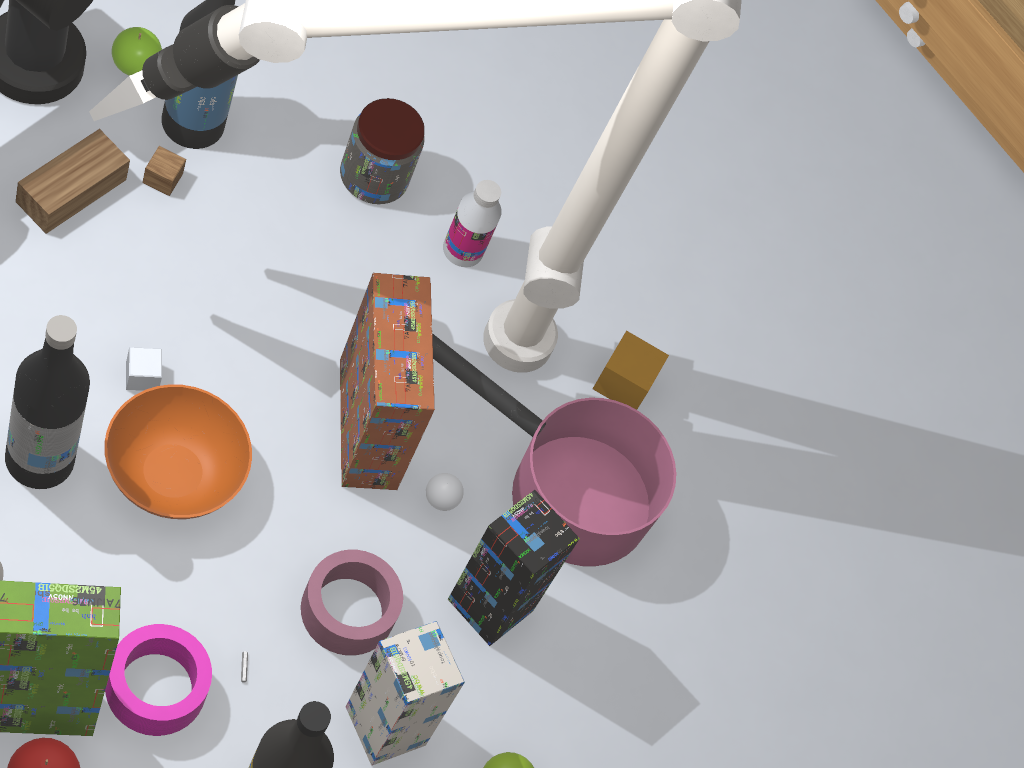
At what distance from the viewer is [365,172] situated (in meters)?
2.96

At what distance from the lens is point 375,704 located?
261.7cm

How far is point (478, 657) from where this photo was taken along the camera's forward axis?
109.36 inches

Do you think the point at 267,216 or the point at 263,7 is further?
the point at 267,216

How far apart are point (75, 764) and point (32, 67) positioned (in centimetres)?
85.5

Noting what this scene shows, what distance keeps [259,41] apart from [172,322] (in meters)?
0.57

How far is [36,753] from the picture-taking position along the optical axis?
2542 millimetres

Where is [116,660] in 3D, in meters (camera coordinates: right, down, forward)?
(-0.413, 0.289, 2.627)

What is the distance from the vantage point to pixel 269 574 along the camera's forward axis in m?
2.76

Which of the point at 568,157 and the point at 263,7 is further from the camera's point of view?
the point at 568,157

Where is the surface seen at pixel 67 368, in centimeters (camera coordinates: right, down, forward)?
(-45.1, -1.6, 255.6)

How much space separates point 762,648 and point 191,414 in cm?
69.8

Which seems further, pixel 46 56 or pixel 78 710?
pixel 46 56

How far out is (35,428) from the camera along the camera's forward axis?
2.62 meters

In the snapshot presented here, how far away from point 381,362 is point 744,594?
529 millimetres

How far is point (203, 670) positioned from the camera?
2.64 m

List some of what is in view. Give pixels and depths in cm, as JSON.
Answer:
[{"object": "block", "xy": [630, 371], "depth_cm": 292.4}]

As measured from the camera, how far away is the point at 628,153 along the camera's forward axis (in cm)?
256.6
